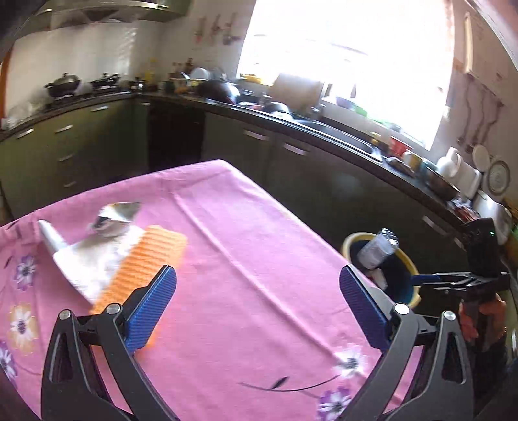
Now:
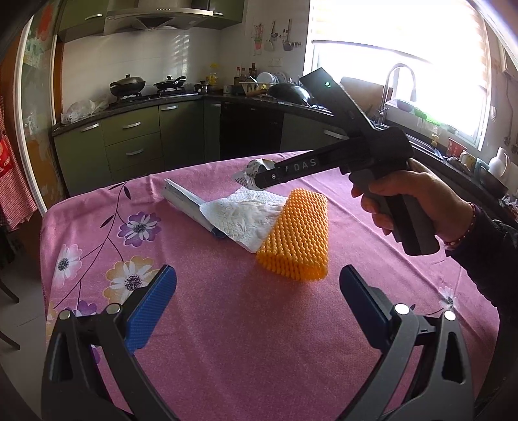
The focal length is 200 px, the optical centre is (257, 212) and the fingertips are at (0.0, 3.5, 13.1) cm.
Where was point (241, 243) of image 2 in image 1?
[84, 294]
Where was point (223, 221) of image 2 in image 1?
[74, 269]
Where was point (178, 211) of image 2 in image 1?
[49, 254]
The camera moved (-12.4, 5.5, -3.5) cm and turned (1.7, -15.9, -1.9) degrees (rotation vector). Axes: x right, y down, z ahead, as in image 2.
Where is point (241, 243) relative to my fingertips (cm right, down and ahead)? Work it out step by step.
Match in image 1: (84, 294)
Lens distortion: too large to triangulate
Depth by eye ≈ 21.6 cm
Right of the camera = (x - centre x) * depth / focal length = (241 - 257) * 21.6 / 200 = -1.7 cm
Down from the camera = (y - centre y) * depth / focal length = (243 - 212) * 21.6 / 200 = 3.3 cm
Offset = (right, down, depth) - fingertips = (-1.7, 3.3, 21.6) - (0.0, 3.5, 13.1) = (-1.7, -0.2, 8.5) cm
Between the fingers? no
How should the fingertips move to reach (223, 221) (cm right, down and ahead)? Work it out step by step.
Match in image 1: (74, 269)
Lens distortion: too large to triangulate
Depth by eye ≈ 23.7 cm
Right of the camera = (x - centre x) * depth / focal length = (223 - 257) * 23.7 / 200 = -4.0 cm
Down from the camera = (y - centre y) * depth / focal length = (221 - 212) * 23.7 / 200 = 1.1 cm
Offset = (right, down, depth) - fingertips = (-4.0, 1.1, 23.7) - (0.0, 3.5, 13.1) = (-4.0, -2.4, 10.6) cm
Between the fingers? no
